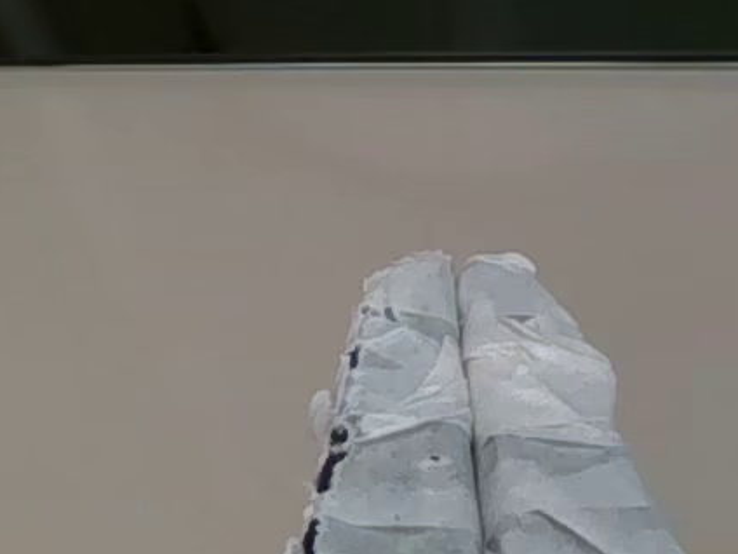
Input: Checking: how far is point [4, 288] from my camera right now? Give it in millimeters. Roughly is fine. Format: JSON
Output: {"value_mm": 337}
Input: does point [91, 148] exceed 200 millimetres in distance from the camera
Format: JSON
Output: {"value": true}
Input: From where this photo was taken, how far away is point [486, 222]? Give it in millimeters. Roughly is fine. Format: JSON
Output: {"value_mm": 316}
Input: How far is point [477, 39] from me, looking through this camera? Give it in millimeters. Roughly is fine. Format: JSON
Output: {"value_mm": 358}
